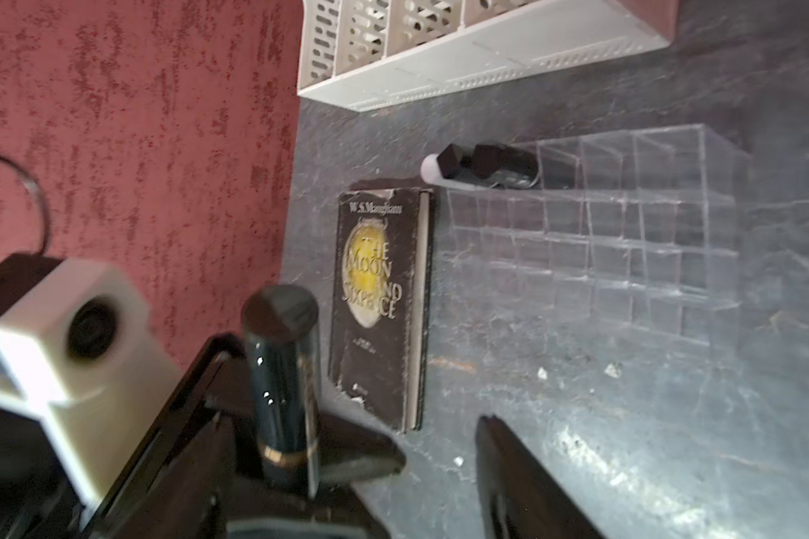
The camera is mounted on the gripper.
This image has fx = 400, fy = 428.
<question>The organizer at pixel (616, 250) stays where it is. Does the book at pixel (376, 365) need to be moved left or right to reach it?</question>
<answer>Right</answer>
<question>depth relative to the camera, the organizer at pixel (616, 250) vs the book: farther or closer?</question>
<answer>Closer</answer>
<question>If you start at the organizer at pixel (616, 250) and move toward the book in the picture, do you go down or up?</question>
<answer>Down</answer>
